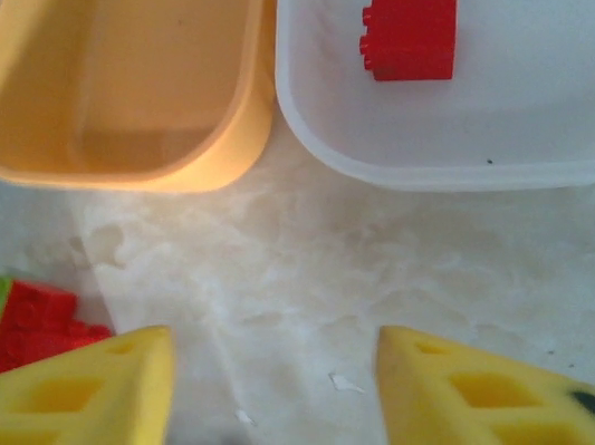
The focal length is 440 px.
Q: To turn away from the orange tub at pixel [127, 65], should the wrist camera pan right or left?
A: right
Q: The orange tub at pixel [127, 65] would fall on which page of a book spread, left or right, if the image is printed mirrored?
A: right
